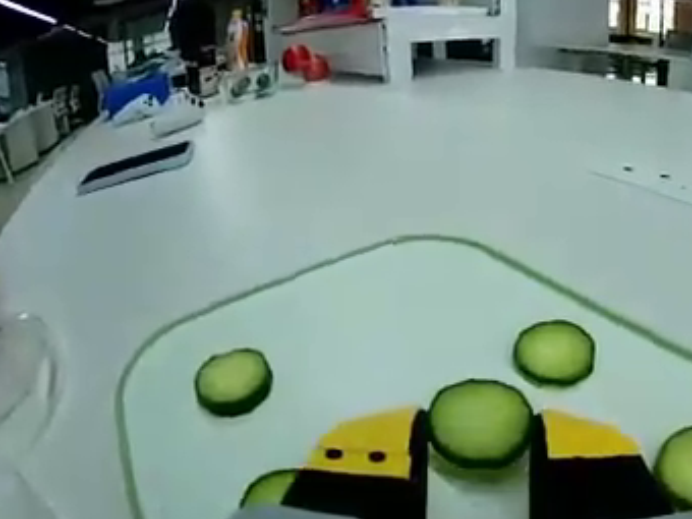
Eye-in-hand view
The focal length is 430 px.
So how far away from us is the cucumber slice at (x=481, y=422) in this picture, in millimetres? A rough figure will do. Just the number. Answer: 108
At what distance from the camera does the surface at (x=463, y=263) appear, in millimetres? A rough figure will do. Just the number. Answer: 215
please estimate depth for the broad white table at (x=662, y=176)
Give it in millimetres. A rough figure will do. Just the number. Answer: 279
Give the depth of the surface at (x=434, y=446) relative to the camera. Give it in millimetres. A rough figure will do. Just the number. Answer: 110
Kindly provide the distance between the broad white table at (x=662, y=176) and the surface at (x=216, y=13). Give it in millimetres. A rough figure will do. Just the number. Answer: 6487
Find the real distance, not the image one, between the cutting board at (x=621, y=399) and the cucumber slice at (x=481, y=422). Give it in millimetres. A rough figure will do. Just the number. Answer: 58
